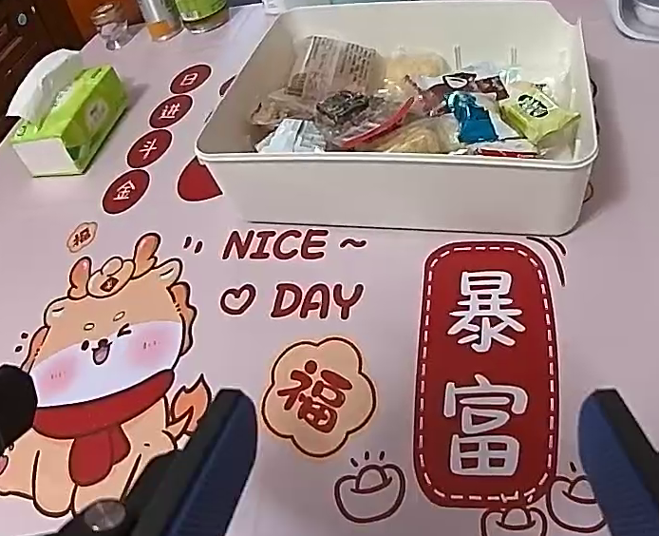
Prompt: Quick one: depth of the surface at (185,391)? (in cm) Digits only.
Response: 42.3

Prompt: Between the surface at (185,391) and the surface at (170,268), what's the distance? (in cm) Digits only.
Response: 12.7

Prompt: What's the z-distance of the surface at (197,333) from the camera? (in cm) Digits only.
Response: 45.5

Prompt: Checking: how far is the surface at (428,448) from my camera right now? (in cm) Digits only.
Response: 35.6

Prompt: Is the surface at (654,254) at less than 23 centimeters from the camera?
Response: No

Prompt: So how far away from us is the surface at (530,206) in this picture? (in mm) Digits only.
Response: 408

